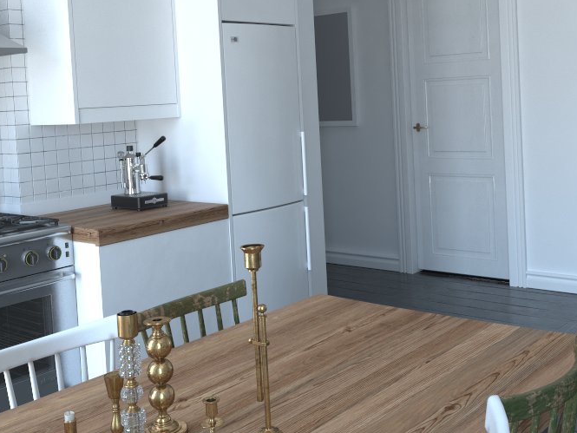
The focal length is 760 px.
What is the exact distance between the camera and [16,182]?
3836 mm

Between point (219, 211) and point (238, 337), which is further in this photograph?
point (219, 211)

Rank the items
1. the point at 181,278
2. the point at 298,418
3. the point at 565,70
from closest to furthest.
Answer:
the point at 298,418
the point at 181,278
the point at 565,70

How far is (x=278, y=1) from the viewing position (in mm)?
4118

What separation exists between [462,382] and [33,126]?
9.01 ft

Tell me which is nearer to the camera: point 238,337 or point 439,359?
point 439,359

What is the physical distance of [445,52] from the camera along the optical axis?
5521mm

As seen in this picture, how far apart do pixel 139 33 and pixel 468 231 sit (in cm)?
296

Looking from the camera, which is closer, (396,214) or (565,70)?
(565,70)

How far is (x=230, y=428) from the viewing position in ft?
5.57

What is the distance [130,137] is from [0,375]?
1.51m

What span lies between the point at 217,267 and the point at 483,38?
2.71 metres

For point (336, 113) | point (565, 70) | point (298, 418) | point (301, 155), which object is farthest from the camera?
point (336, 113)

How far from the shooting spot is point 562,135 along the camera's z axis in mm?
4997

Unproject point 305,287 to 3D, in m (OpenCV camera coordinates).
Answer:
(0.10, 0.40, 4.44)

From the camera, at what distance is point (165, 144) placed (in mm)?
4190

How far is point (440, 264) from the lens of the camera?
5.85m

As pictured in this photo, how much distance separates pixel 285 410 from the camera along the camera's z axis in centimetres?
177

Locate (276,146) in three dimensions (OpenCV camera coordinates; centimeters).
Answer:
(-7, -38, 415)

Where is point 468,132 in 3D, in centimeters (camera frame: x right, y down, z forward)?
(131, -61, 551)

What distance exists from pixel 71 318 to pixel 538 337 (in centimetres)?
216

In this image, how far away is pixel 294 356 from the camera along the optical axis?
83.3 inches

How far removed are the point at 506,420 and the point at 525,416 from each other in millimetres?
156
